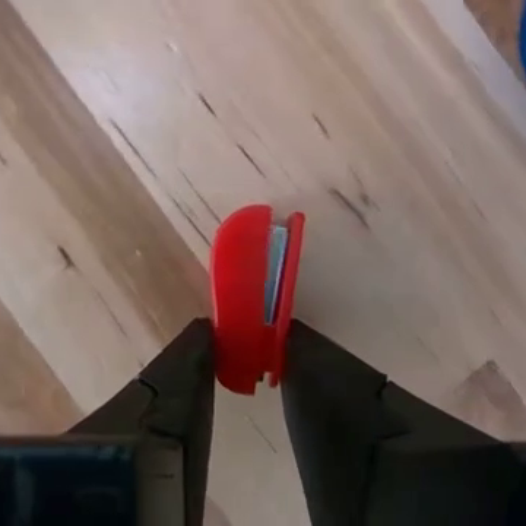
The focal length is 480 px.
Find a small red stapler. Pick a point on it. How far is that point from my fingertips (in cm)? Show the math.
Where the fingertips would meet: pixel (253, 349), depth ≈ 11.0 cm
Small red stapler: pixel (253, 285), depth ≈ 10.0 cm
Ahead = object depth - fingertip depth = 10.0 - 11.0 = -1.0 cm
Right of the fingertips ≈ -0.1 cm
Down from the fingertips ≈ -1.5 cm
Straight-line distance = sqrt(ahead^2 + right^2 + down^2) = sqrt((-1.0)^2 + (-0.1)^2 + (-1.5)^2) = 1.8 cm
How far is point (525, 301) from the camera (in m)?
0.121
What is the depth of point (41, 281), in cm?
12.2
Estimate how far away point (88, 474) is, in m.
0.035
